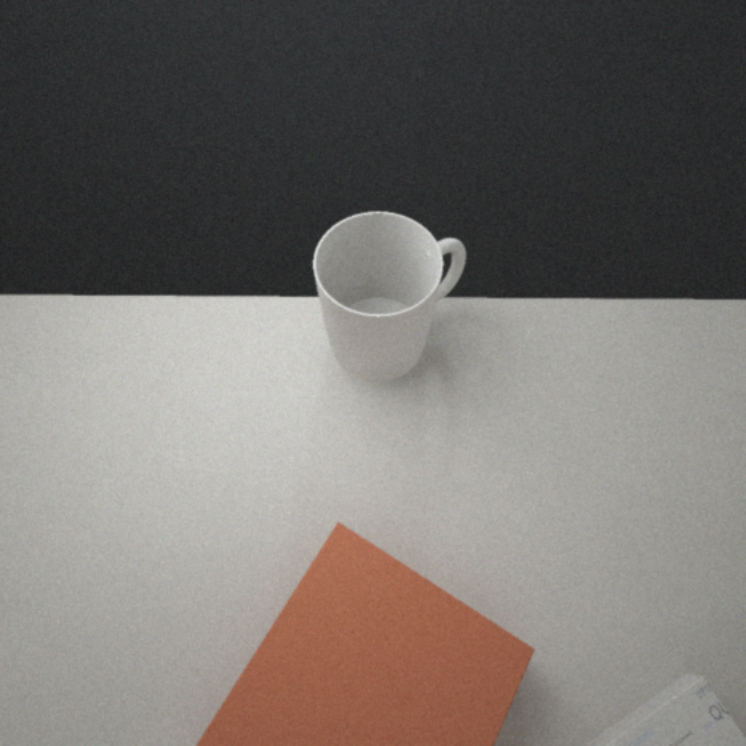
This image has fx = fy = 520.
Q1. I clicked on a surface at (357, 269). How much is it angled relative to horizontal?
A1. 88 deg

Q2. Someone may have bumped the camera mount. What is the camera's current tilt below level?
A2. 64 deg

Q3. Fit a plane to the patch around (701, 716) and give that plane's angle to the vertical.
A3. 90 deg

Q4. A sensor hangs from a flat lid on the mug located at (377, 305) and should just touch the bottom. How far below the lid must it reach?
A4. 3.9 in

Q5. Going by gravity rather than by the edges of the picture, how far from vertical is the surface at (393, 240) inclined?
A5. 1 deg

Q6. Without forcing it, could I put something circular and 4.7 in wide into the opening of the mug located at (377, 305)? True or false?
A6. False

